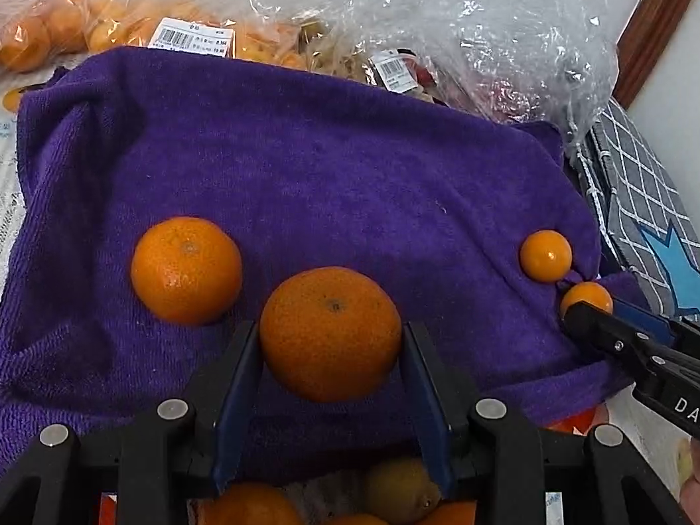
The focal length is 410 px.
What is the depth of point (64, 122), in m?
0.147
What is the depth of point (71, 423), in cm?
7.9
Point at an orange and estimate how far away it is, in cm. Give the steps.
Pixel: (328, 325)
Opposite edges: (260, 334), (401, 334)
Span in pixels = 401 - 260 = 141 px
Physical span ≈ 3.9 cm
Depth = focal length × physical span / span in pixels = 410 × 3.9 / 141 = 11.3 cm
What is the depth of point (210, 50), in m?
0.252
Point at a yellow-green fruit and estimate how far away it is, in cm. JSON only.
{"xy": [401, 493], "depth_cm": 10.8}
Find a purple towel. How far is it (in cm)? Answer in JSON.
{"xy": [312, 170], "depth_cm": 23.3}
